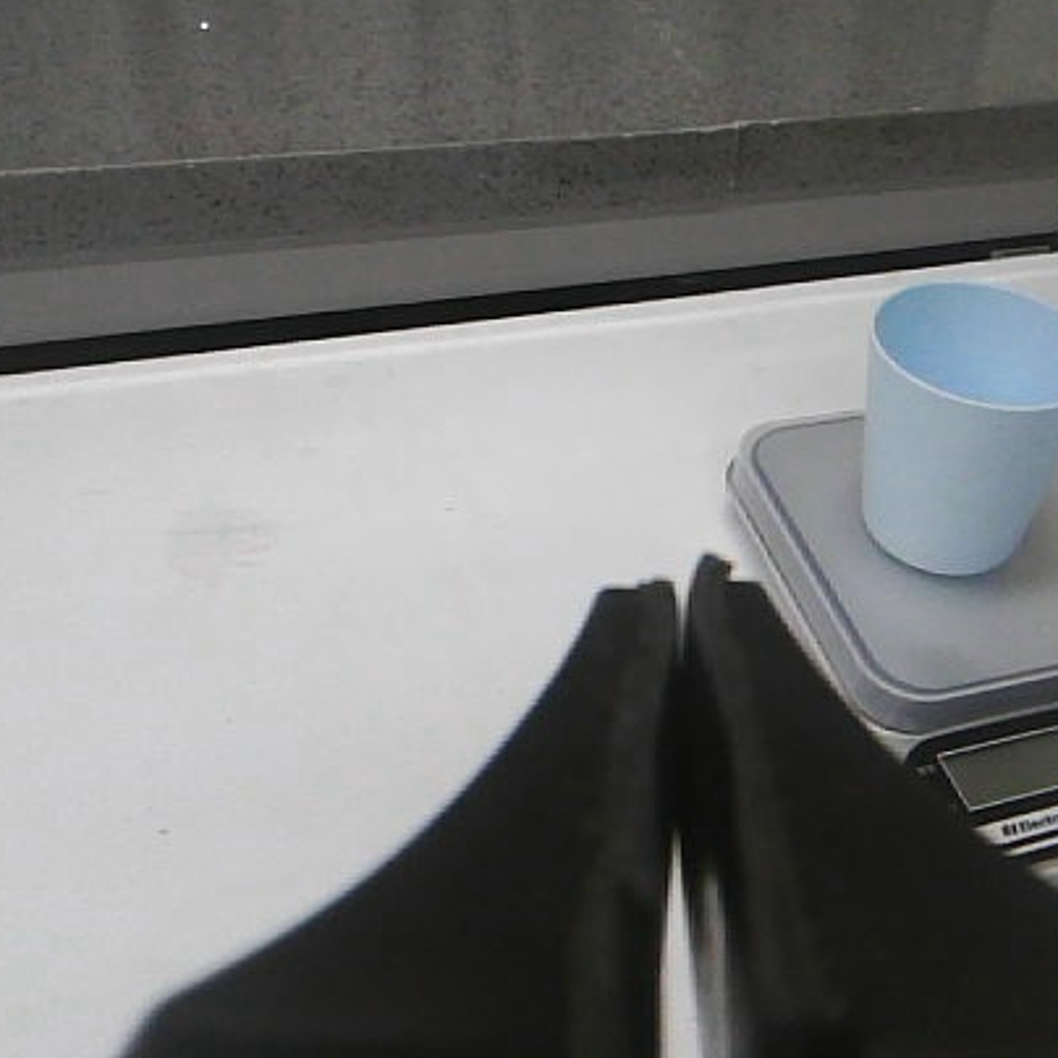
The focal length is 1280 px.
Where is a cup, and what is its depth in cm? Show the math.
Position in the image: (980, 370)
Edges: (891, 553), (1013, 292)
Apparent size = sqrt((1013 - 891)^2 + (553 - 292)^2) = 288 px
Physical size: about 10.0 cm
Depth = focal length * physical size / apparent size = 1280 * 10.0 / 288 = 44.4 cm
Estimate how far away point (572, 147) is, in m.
0.580
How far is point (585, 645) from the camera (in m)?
0.106
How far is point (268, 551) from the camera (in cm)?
48.3
